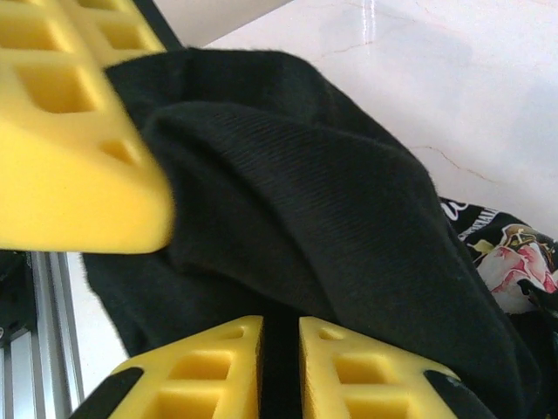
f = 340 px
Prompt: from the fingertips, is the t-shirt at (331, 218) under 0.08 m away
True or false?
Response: true

